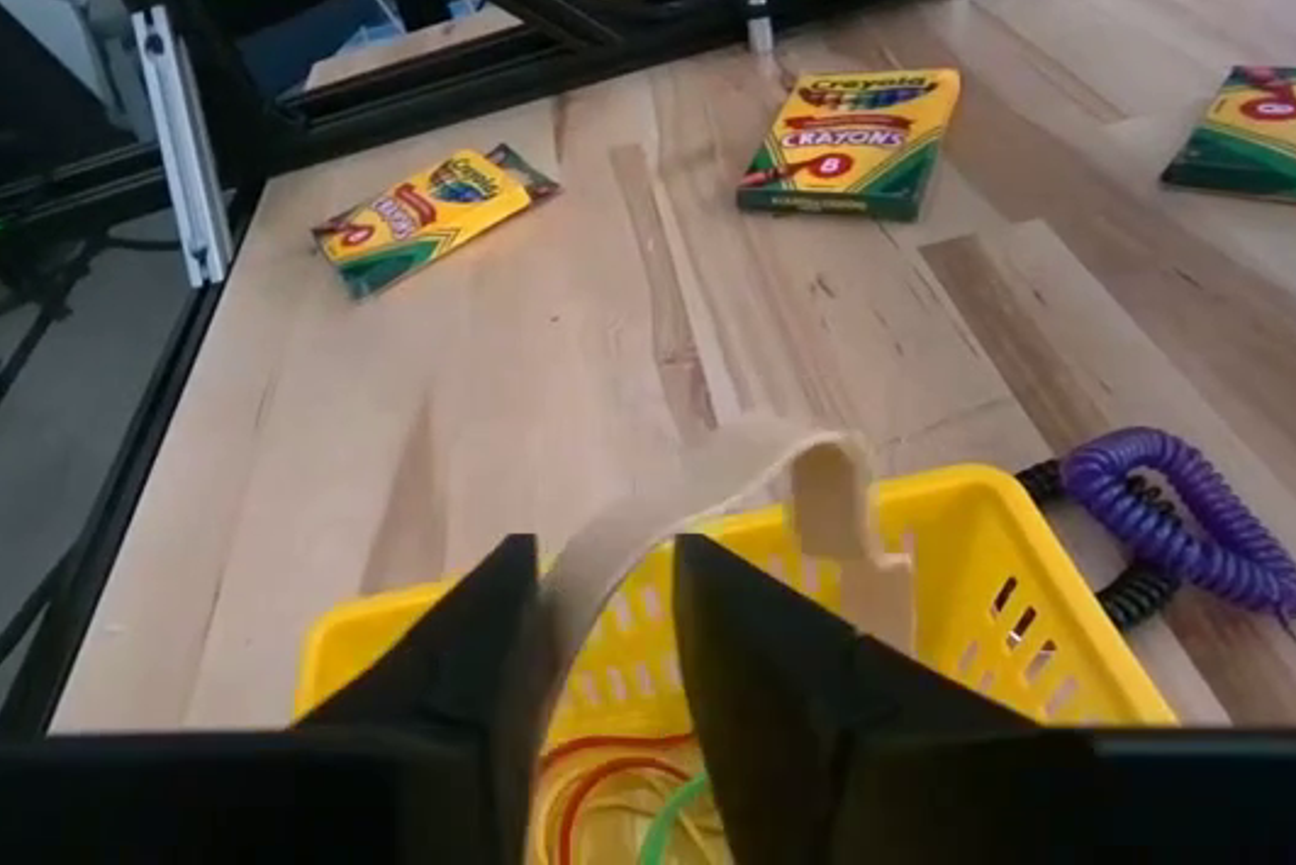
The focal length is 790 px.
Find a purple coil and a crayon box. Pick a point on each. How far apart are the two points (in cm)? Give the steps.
Purple coil: pixel (1241, 564), depth ≈ 17.3 cm
Crayon box: pixel (846, 159), depth ≈ 32.3 cm
Difference across the image ≈ 14.5 cm
Depth difference = 32.3 - 17.3 = 15.0 cm
Total distance = √(difference across the image² + depth difference²) = √(14.5² + 15.0²) = 20.9 cm
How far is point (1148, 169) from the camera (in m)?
0.29
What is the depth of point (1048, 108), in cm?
32.8
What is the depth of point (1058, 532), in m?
0.20
